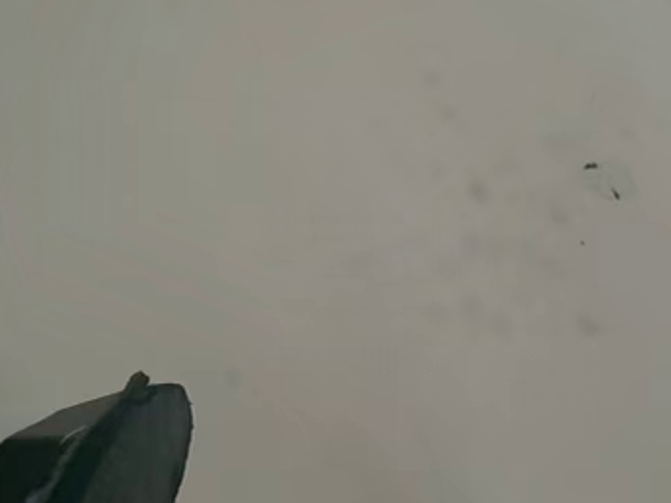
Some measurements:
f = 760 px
1. Give me the depth of pixel (243, 388). I need it in inches. Just the number.
6.4
2. distance camera pixel (556, 320)
I need it in inches. Just the number.
7.3
3. From this vantage point, how far off is pixel (361, 276), in inches? Just the number.
7.3
4. Distance of pixel (402, 297) from the lens, in inches? Just the number.
7.2
5. Estimate the real-world distance between pixel (486, 388) and pixel (402, 297). I need it in inches. Just the number.
1.2
6. What's the distance from my viewpoint to pixel (419, 201), in inches? Just the number.
7.9
7. How far is pixel (486, 388) from me, looking through this camera, in inches? Just the number.
6.8
